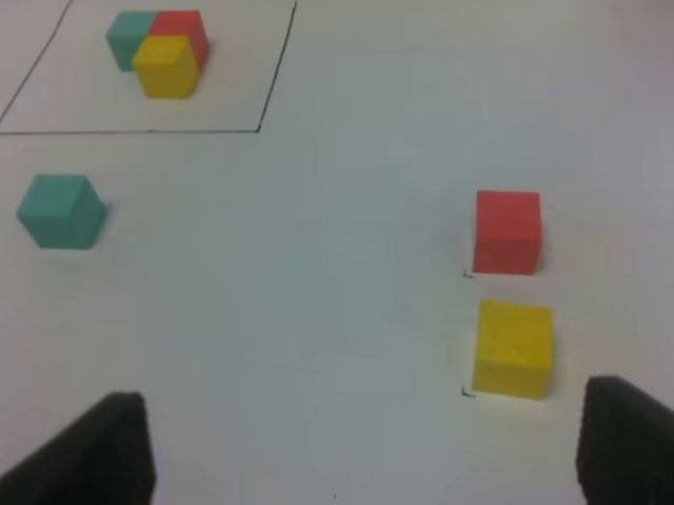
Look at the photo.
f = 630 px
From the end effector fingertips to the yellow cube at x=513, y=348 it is 22.2 cm.
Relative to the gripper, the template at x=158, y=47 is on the left.
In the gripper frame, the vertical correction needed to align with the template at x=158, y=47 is 3.4 cm up.
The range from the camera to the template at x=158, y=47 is 49.6 cm.
